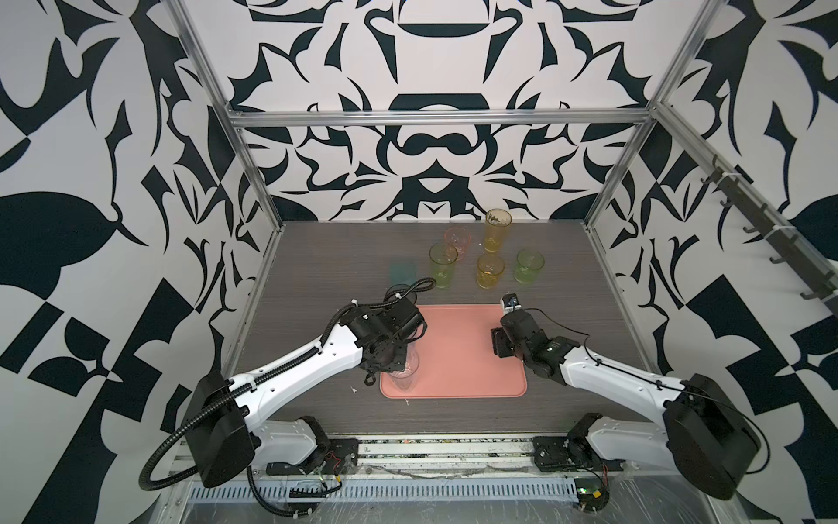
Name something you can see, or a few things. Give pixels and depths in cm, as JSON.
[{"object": "tall amber glass", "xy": [496, 236], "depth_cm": 116.6}, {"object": "white cable duct", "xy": [448, 492], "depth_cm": 71.6}, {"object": "short amber glass", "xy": [487, 276], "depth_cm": 108.3}, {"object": "small circuit board", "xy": [592, 496], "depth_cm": 71.4}]
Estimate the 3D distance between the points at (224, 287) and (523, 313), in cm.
83.5
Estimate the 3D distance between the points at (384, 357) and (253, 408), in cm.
25.1
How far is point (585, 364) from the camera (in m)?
0.572
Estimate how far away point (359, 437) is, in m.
0.786
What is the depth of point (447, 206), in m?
1.240
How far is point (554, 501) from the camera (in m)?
0.702
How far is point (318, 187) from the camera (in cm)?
116.8
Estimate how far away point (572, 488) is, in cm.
72.4
